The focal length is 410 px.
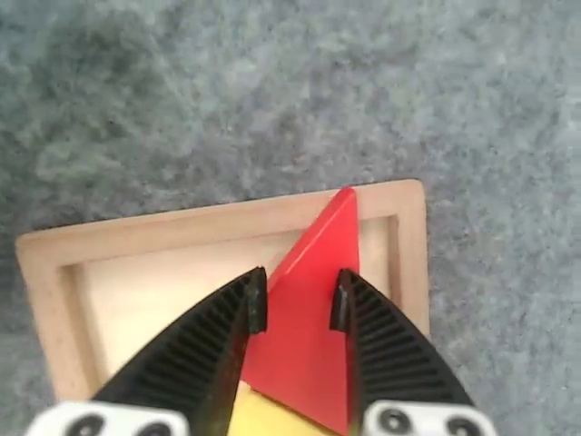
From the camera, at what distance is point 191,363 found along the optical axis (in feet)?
0.291

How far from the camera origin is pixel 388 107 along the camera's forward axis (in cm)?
13.3

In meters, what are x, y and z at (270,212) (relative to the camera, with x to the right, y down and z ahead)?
(-0.005, 0.000, 0.133)

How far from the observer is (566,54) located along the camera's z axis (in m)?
0.138

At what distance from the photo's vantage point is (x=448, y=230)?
146 mm

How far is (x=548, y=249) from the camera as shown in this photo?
0.506 ft

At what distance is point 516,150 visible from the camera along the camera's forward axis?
0.469 feet

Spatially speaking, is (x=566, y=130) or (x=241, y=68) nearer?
(x=241, y=68)

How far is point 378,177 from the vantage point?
0.137 meters

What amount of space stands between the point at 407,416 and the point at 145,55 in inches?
4.38

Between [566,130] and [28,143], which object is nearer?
[28,143]

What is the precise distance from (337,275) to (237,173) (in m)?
0.045

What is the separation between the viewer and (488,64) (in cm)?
13.5

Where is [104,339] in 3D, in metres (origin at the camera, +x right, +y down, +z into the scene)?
(-0.058, 0.041, 0.134)

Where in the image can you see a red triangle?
(313, 272)

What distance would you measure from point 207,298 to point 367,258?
0.061 m

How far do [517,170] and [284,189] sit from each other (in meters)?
0.083
